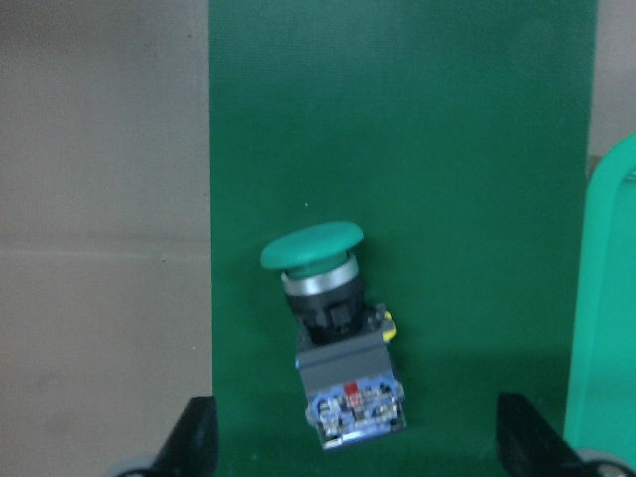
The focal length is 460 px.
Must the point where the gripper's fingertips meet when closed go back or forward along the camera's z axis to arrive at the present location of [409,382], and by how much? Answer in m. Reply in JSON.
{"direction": "forward", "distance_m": 0.030}

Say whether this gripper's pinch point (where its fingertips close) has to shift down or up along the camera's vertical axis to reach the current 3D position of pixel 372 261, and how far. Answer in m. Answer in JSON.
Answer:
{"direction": "up", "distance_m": 0.050}

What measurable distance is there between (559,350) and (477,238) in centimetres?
5.8

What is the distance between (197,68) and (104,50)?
51 mm

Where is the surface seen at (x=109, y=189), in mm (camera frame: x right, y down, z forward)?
(-119, -26, 255)

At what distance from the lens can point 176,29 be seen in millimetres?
244

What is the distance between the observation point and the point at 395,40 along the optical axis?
17.2 centimetres

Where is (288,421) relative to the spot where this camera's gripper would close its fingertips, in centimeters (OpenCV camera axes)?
(-2.6, 1.8, 3.3)

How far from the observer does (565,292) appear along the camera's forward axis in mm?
183

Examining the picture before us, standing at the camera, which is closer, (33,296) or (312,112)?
(312,112)

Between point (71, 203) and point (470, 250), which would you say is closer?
point (470, 250)

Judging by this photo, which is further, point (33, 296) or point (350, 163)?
point (33, 296)

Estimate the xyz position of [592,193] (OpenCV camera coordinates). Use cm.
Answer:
(13.0, -2.0, 22.2)

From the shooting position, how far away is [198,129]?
9.82 inches

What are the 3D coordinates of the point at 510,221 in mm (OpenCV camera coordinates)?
(73, -6, 180)

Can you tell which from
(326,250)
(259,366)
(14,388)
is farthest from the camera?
(14,388)

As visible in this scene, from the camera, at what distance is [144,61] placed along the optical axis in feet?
0.807

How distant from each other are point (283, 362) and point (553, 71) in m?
0.154

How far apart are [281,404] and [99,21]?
0.715 feet

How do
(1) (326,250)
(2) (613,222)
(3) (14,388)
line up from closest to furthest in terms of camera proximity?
(1) (326,250), (2) (613,222), (3) (14,388)

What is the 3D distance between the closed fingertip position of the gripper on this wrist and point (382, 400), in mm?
16

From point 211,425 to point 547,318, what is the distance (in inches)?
5.30

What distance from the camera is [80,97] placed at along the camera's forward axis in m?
0.249

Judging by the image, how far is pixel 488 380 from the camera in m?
0.189

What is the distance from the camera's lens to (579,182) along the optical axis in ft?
0.582

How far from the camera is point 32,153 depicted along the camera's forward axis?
0.254 meters

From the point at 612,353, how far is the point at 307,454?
18.3 centimetres
